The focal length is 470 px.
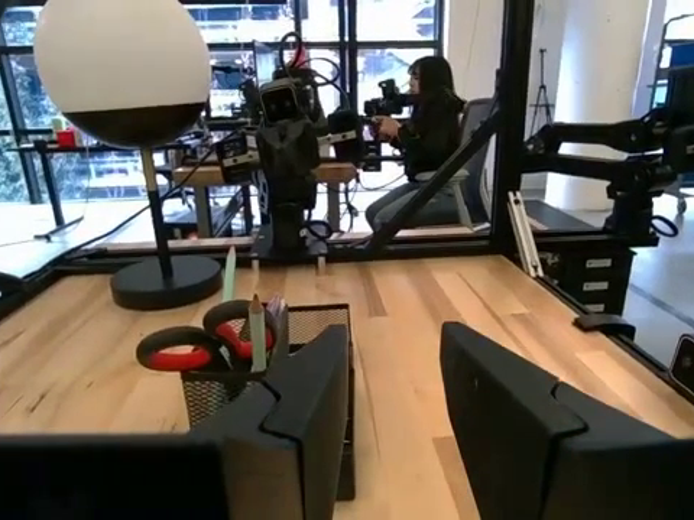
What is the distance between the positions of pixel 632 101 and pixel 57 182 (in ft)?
15.582

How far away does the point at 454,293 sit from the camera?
25.60 inches

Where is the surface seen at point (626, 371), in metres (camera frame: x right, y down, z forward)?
(0.276, 0.111, 0.453)

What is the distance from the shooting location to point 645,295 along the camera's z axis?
2732mm

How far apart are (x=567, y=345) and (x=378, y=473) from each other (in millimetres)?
281

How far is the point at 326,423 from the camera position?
0.073 metres

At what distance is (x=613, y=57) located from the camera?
3584 millimetres

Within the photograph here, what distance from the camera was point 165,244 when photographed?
26.54 inches

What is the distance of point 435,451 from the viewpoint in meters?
0.357

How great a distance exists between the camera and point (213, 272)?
0.683 m

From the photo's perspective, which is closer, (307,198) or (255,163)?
(255,163)

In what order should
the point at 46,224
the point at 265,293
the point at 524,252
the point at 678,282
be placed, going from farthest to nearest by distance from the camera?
the point at 46,224 > the point at 678,282 > the point at 524,252 > the point at 265,293

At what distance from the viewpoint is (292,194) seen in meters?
0.741

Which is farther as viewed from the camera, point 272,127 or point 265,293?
point 265,293

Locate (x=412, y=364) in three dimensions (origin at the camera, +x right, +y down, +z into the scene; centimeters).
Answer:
(6.7, 10.7, 47.8)

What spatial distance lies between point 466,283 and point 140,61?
1.675 feet

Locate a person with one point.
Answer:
(435, 117)

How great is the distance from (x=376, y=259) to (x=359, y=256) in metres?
0.031
